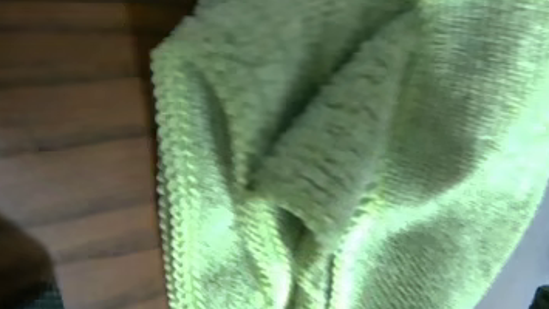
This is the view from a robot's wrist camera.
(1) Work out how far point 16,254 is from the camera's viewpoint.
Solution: Approx. 9.5 centimetres
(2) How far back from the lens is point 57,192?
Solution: Approx. 9.7 centimetres
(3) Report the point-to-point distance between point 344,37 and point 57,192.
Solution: Approx. 6.3 centimetres
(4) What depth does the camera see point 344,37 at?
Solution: Approx. 9.8 centimetres
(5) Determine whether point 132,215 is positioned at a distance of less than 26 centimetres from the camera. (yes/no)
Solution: Yes
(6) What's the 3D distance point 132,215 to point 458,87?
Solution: Approx. 7.6 centimetres
